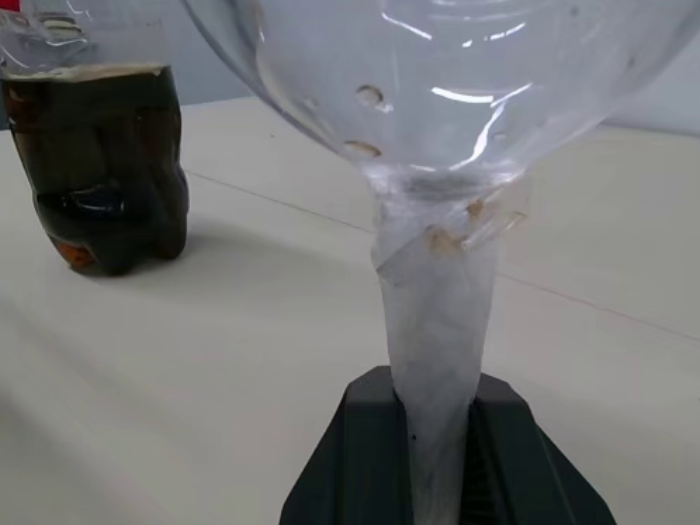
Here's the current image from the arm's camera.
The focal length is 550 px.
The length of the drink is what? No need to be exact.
3 in

